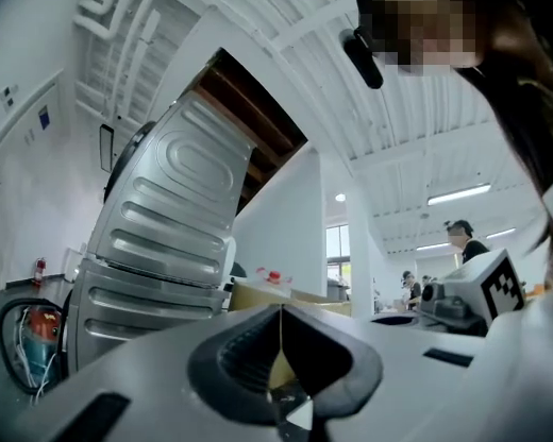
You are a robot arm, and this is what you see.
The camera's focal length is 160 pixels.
Input: What is the range offset of pixel (397, 264) behind the ribbed silver metal cabinet at (161, 241)?
Output: 3.69 m
Input: What's the camera's distance to pixel (395, 126)?
Output: 1.46 m
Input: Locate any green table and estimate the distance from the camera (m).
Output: not visible
